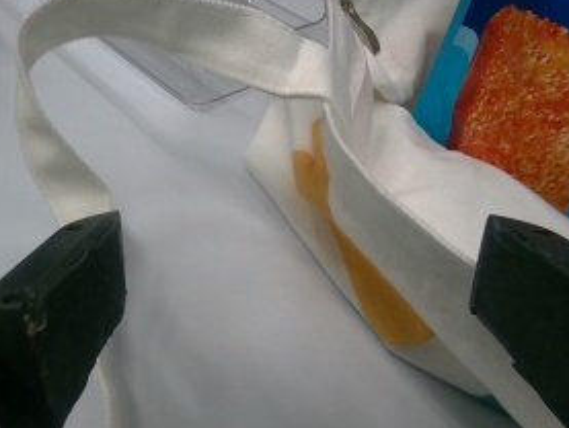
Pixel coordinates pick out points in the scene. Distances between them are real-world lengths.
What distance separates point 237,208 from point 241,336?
7.4 centimetres

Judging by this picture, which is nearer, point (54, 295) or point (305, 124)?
point (54, 295)

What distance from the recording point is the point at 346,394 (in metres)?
0.171

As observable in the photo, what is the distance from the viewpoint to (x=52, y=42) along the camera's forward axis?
5.71 inches

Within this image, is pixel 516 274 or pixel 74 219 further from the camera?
pixel 74 219

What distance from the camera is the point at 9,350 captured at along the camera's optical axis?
0.060m

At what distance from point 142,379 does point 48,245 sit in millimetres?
103

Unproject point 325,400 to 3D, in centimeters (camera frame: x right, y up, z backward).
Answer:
(1.5, -7.0, -16.8)

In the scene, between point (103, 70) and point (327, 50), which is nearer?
point (327, 50)

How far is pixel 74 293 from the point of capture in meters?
0.072

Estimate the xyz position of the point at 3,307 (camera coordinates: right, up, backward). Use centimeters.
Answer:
(-3.9, -1.3, -5.9)

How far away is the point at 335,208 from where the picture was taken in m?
0.149

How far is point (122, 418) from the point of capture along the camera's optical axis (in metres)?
0.151

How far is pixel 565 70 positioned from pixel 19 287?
0.657 feet

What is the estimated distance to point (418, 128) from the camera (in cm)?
23.4

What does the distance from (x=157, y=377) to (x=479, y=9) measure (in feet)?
0.697

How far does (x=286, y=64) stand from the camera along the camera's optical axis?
14.6 cm
